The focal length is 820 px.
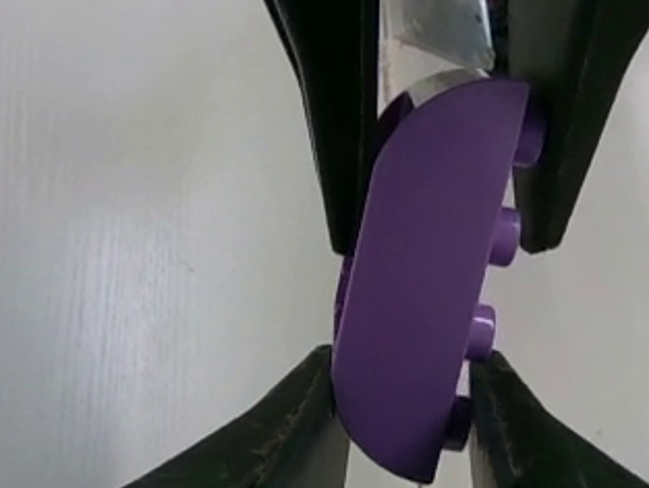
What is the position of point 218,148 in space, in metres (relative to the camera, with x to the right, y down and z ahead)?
(-0.049, -0.045, 0.397)

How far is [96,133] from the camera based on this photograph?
36.2cm

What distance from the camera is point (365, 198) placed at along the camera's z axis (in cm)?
12.1

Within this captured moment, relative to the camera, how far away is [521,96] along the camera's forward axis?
112mm

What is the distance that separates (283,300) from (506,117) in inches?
11.26

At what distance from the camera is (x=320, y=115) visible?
11.0 centimetres

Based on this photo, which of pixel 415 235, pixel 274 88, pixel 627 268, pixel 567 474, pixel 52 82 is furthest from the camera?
pixel 627 268

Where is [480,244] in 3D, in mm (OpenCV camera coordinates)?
(23, 0, 117)

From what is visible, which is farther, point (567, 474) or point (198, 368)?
point (198, 368)

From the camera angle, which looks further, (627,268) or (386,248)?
(627,268)

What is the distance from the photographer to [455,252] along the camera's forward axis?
0.12m

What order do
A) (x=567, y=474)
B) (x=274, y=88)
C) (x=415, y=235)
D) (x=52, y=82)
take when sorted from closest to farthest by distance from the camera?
(x=567, y=474) → (x=415, y=235) → (x=52, y=82) → (x=274, y=88)

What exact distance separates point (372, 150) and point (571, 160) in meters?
0.03

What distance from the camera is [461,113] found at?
11.3 centimetres

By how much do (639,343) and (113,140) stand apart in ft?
1.25

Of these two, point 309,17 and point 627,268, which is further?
point 627,268

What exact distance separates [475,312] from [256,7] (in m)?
0.35

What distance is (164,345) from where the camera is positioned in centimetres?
35.1

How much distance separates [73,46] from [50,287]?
10.8cm

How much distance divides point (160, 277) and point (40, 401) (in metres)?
0.07

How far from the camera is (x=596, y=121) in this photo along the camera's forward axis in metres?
0.11

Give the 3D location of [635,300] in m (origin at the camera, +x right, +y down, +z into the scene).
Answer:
(0.225, 0.040, 0.565)

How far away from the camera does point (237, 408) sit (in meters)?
0.36
